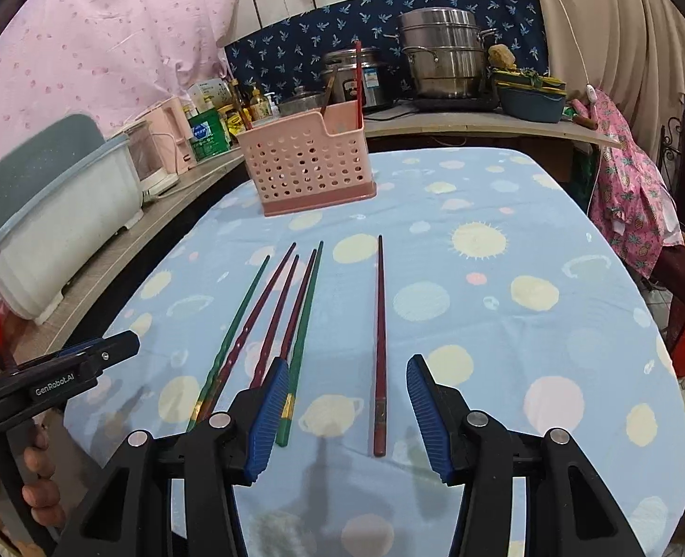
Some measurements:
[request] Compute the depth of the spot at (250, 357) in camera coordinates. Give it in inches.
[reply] Approximately 9.4 in.
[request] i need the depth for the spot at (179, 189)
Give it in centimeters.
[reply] 56.4 cm, roughly.
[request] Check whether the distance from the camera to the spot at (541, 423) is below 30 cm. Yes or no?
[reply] Yes
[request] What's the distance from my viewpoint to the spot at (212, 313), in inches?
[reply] It's about 11.8 in away.
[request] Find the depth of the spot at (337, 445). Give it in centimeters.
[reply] 16.4 cm.
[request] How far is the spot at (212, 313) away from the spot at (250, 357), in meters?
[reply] About 0.094 m apart.
